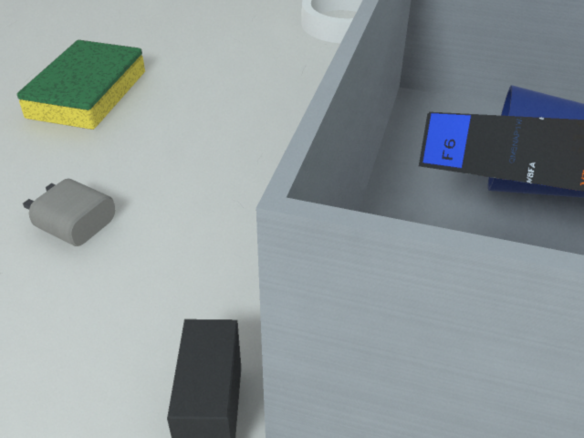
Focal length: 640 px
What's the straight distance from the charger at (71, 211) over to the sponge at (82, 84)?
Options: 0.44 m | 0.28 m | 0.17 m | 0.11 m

0.17 m

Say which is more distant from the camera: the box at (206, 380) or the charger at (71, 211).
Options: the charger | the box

the charger

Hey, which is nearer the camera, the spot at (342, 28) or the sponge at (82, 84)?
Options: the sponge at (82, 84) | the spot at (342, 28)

the sponge at (82, 84)

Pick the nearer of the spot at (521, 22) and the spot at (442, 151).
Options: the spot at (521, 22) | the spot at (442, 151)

the spot at (442, 151)

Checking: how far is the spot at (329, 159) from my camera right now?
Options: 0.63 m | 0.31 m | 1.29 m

0.31 m

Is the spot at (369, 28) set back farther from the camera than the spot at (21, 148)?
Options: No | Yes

No

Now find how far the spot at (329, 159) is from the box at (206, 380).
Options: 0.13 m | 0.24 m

0.13 m

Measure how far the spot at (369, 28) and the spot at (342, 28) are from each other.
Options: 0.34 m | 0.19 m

0.34 m

